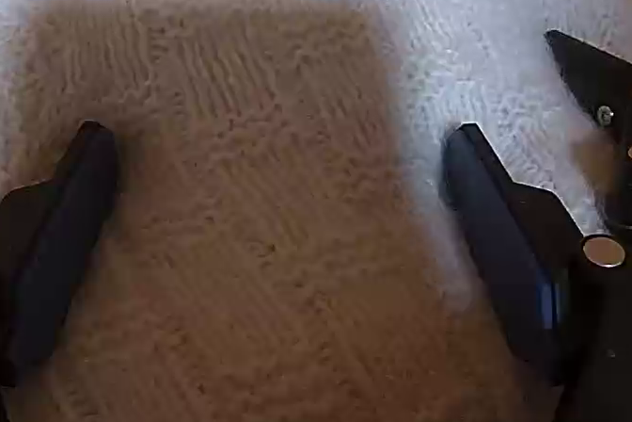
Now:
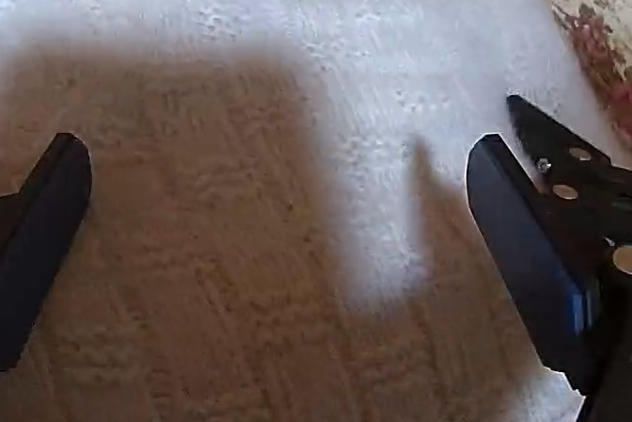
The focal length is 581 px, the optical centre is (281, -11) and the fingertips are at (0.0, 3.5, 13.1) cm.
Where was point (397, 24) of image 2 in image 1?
out of view
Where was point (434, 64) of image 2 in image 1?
[453, 8]
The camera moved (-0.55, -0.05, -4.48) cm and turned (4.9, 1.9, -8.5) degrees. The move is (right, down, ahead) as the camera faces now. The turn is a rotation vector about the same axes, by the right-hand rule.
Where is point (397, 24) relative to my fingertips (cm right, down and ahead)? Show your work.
Same point in image 1: out of view, so can't triangulate
Depth ≈ 19.3 cm
Right of the camera = (x − centre x) × depth / focal length = (397 − 281) × 19.3 / 581 = 3.9 cm
Down from the camera = (y − centre y) × depth / focal length = (24 − (-11)) × 19.3 / 581 = 1.2 cm
Offset = (right, down, depth) − fingertips = (3.9, 1.2, 19.3) − (0.0, 3.5, 13.1) = (3.9, -2.3, 6.2) cm
Between the fingers? no
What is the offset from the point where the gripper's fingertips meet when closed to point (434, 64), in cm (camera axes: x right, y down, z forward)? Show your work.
Same point in image 1: (453, 8)
Lens distortion: too large to triangulate
Depth ≈ 18.5 cm
Right of the camera ≈ 5.0 cm
Down from the camera ≈ 2.5 cm
Offset = (right, down, depth) − fingertips = (5.0, 2.5, 18.5) − (0.0, 3.5, 13.1) = (5.0, -1.0, 5.4) cm
Between the fingers? no
